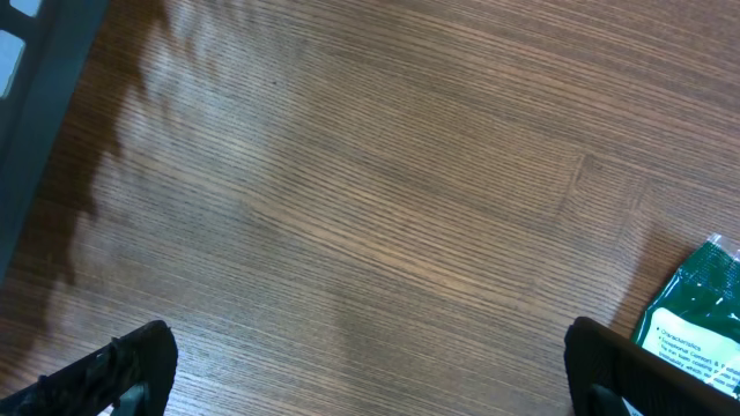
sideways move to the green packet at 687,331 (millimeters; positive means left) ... -176
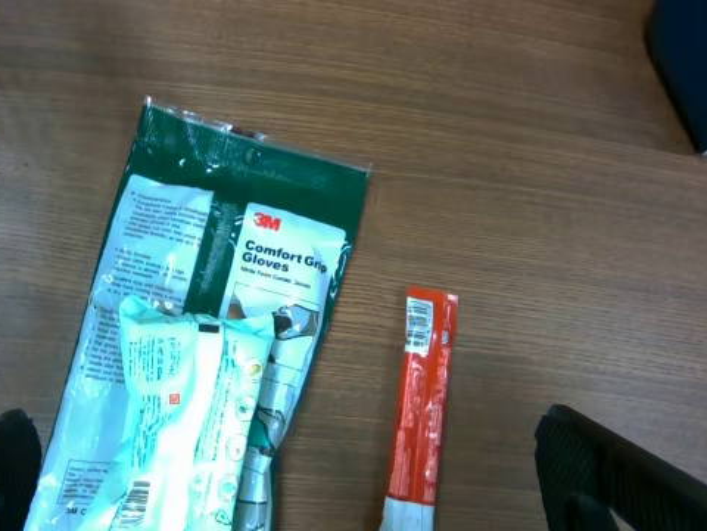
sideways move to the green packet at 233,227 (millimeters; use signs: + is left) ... +31
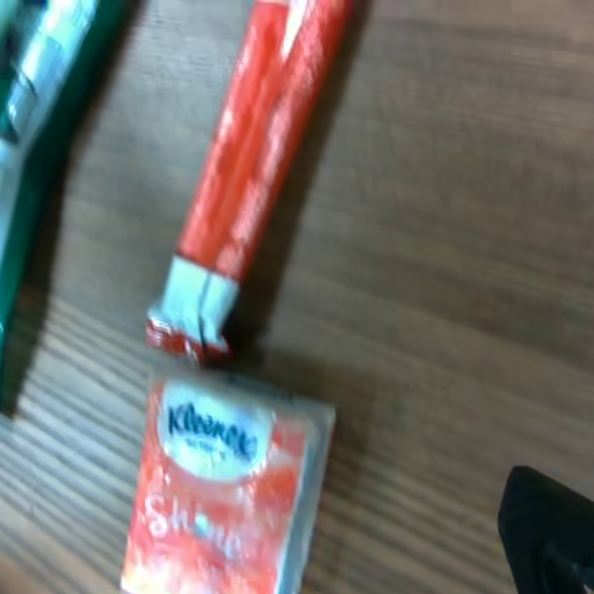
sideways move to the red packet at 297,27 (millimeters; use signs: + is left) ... -15
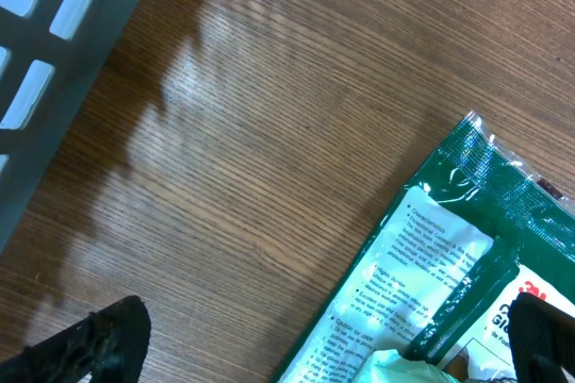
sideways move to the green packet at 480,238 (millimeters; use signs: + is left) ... -79
